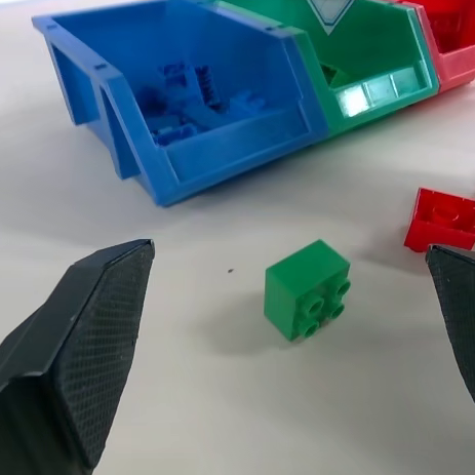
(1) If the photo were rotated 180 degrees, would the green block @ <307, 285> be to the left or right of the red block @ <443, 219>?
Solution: Right
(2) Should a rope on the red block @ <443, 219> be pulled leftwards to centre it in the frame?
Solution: Yes
